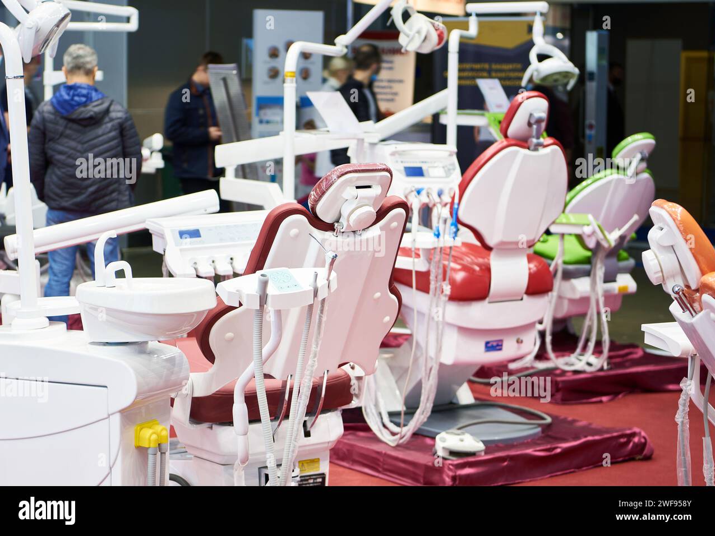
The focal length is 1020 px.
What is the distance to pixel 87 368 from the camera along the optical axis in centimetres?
233

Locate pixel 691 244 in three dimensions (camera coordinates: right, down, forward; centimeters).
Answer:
(80, -6, 245)

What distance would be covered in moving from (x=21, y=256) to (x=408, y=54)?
269 inches

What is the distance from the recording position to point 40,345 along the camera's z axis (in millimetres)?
2389

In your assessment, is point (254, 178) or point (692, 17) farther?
point (692, 17)

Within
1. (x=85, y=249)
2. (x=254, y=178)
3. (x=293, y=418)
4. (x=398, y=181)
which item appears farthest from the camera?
(x=85, y=249)

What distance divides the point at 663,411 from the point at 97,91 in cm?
313

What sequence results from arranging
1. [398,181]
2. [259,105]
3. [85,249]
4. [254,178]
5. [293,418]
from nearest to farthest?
[293,418], [398,181], [254,178], [85,249], [259,105]

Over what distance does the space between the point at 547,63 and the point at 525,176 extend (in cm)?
117

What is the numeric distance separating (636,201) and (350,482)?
7.79 ft

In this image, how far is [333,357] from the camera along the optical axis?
3070mm

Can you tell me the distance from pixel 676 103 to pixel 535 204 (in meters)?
6.67

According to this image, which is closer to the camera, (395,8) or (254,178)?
(395,8)

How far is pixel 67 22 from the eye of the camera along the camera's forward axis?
8.84 ft

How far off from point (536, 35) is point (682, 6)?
5376 mm

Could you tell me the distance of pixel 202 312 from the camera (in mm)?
2345

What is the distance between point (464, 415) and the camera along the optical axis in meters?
4.55

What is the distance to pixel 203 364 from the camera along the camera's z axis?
3097mm

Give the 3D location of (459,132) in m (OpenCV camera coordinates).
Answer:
(0.87, -1.16, 8.74)

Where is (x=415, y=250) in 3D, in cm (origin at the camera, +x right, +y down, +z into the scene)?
(23, -7, 411)

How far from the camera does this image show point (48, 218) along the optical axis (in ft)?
16.9

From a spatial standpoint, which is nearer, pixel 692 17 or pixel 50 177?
pixel 50 177

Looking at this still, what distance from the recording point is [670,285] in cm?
254
